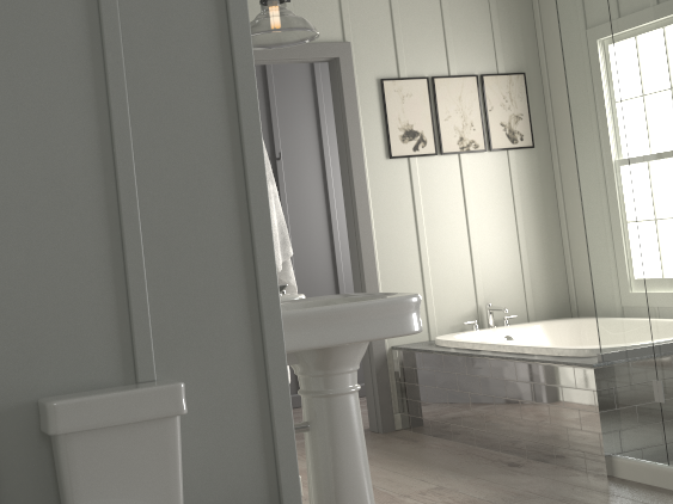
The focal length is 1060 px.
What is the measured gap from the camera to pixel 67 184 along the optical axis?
2.48 meters

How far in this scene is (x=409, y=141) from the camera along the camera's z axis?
6113 mm

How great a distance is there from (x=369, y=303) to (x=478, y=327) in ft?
10.8

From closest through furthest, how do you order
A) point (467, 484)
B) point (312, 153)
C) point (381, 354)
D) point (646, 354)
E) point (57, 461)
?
point (57, 461) < point (646, 354) < point (467, 484) < point (381, 354) < point (312, 153)

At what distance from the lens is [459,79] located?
20.6ft

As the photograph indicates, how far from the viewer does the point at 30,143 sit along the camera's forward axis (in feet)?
8.01

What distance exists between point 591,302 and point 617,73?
241 centimetres

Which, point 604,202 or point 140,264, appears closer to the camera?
point 140,264

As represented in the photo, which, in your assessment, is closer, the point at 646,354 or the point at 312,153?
the point at 646,354

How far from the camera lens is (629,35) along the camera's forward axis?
4.17 meters

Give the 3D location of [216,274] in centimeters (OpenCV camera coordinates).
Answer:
(-30, 6, 264)

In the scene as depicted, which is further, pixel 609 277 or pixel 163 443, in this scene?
pixel 609 277

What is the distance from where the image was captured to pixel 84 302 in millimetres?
2484

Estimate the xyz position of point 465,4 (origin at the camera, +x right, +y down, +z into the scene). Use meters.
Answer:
(0.77, -1.48, 6.34)

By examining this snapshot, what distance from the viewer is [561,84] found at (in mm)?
6428

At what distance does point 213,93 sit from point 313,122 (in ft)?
15.4

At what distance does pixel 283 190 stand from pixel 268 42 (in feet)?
13.9

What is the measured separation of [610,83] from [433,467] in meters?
1.91

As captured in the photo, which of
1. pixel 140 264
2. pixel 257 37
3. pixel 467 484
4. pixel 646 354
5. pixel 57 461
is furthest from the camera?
pixel 467 484

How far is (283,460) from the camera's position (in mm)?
2684

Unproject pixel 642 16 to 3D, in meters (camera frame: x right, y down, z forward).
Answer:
(1.16, -0.90, 4.10)

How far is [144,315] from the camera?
8.33 ft

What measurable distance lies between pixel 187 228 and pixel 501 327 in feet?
12.5
